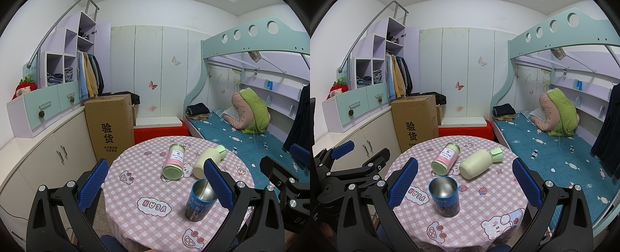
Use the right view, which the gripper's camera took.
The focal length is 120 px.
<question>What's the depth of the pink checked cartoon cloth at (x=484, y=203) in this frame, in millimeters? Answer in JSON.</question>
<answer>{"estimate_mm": 303}</answer>
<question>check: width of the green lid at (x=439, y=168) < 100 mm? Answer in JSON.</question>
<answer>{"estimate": true}</answer>
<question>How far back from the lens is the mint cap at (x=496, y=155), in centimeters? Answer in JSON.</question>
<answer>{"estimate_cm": 45.5}</answer>
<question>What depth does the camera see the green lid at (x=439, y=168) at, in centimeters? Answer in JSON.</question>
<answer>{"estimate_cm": 40.4}</answer>
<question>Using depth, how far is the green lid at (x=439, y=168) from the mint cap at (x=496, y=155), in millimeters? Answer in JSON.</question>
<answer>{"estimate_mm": 230}</answer>
